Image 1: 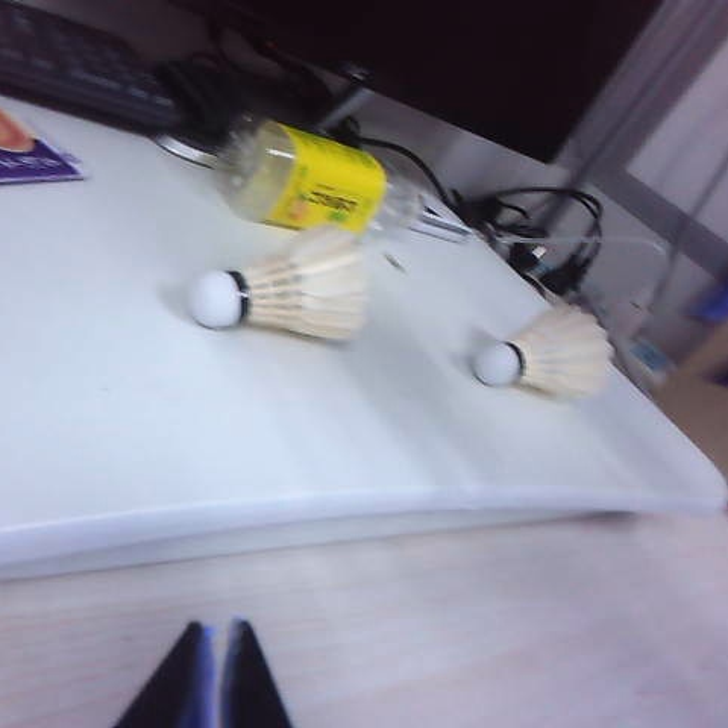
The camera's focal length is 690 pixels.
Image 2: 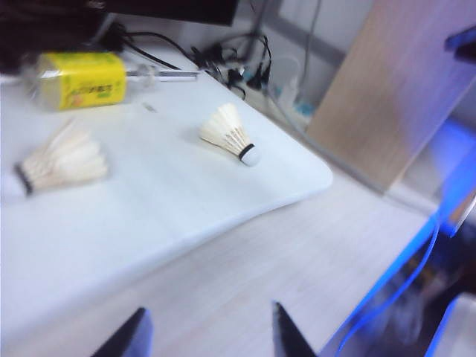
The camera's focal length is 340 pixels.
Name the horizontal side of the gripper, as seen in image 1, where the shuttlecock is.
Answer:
right
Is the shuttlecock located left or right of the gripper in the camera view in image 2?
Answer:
left
